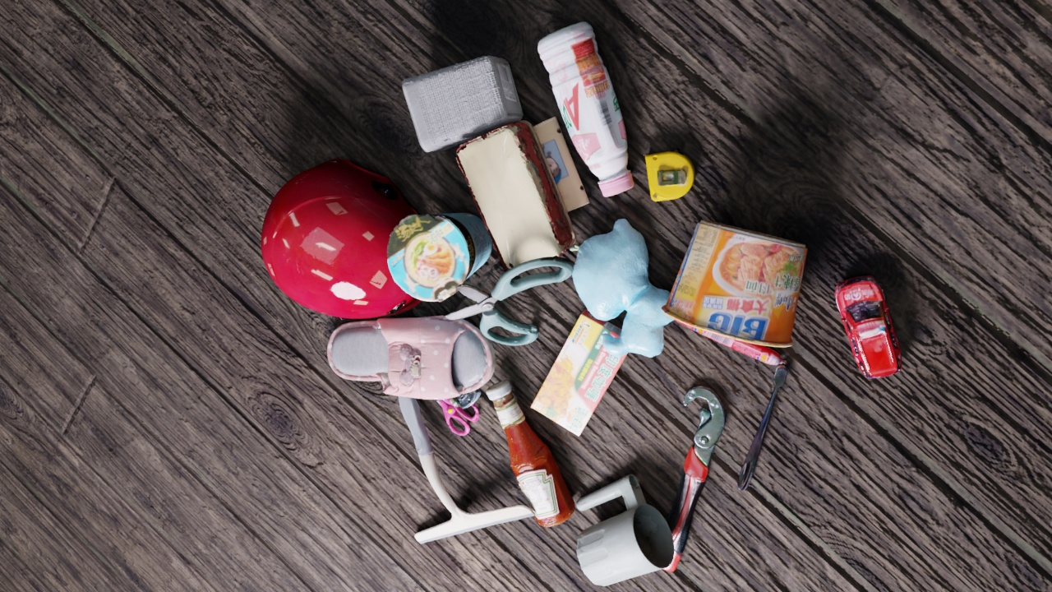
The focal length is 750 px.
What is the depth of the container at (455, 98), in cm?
92.1
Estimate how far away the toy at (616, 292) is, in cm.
93.2
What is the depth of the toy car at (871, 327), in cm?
85.7
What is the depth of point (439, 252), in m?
0.904
